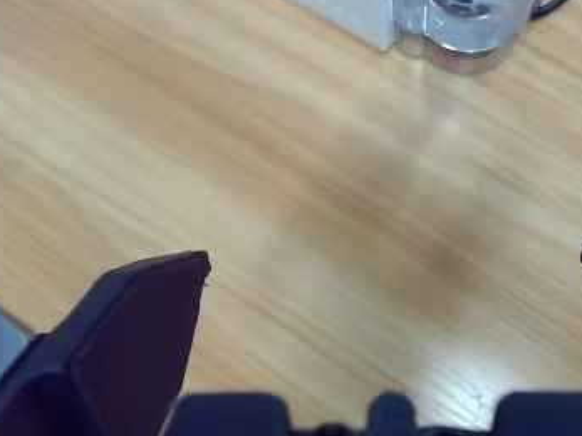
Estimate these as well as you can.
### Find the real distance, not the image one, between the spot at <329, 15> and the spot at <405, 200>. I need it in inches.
~4.9 inches

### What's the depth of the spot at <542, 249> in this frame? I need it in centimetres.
~27.8 centimetres

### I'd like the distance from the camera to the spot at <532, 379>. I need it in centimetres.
~26.3 centimetres

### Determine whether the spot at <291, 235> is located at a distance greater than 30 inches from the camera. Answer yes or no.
No

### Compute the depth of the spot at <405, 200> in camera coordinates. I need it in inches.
~12.0 inches

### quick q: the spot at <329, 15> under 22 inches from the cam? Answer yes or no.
Yes

